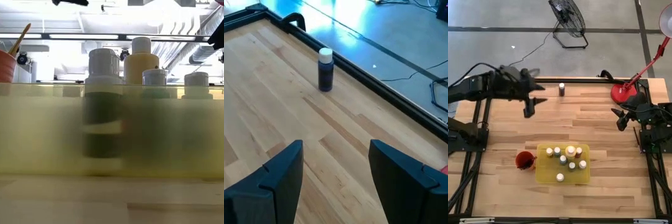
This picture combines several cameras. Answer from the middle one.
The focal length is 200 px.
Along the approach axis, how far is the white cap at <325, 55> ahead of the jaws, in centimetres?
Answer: The approach depth from the fingertips to the white cap at <325, 55> is about 32.2 cm.
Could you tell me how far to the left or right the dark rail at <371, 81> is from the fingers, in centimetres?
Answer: The sideways correction needed to align the end effector with the dark rail at <371, 81> is 10.8 cm right.
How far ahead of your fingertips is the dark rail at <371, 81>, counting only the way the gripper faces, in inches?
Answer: The axial distance from the jaws to the dark rail at <371, 81> is 14.7 in.
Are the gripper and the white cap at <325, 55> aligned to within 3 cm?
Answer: yes
